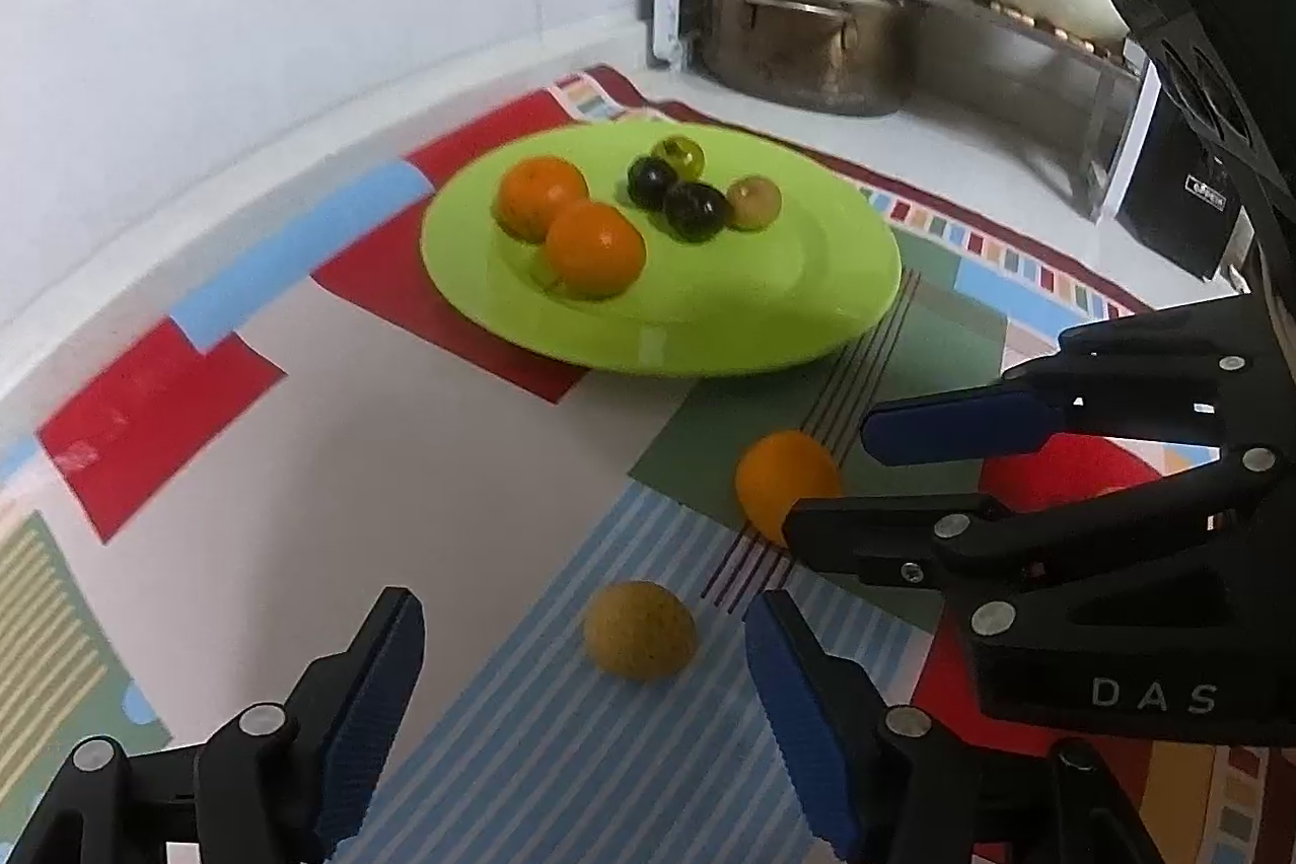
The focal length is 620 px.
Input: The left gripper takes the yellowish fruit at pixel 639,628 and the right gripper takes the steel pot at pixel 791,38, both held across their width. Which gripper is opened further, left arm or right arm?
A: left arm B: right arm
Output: B
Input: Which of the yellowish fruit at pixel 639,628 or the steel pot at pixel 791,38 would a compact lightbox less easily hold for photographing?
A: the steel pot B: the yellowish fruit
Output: A
